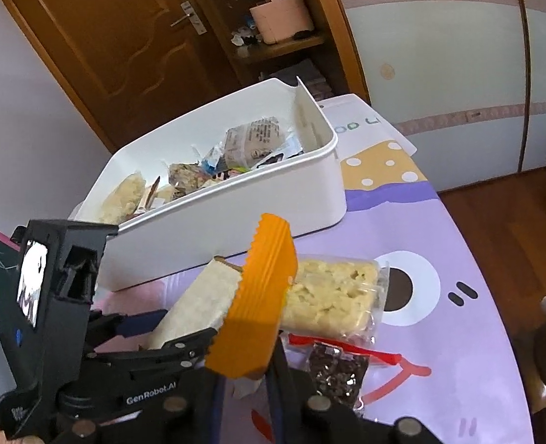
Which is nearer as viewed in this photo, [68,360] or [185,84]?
[68,360]

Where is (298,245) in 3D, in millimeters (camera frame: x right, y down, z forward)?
(24, 22, 280)

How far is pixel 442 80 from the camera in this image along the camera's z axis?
0.816 m

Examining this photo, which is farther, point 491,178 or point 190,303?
point 491,178

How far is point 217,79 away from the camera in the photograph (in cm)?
138.4

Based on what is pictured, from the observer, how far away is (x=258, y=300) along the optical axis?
95 millimetres

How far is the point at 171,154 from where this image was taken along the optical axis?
1.519 feet

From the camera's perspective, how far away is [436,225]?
0.242 metres

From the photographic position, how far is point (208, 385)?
0.078 meters

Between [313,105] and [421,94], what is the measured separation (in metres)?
0.790

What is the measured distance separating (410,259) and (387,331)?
0.066m

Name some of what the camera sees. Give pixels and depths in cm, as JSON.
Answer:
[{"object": "orange foil-like sachet", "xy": [253, 313], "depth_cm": 9.3}]

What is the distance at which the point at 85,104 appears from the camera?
4.436 feet

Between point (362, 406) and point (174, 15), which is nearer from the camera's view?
point (362, 406)

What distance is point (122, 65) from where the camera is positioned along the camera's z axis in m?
1.255

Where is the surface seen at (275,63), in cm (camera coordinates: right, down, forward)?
(2.7, -75.9, 128.1)

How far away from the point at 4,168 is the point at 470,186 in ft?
6.388

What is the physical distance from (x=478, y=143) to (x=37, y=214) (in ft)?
5.937
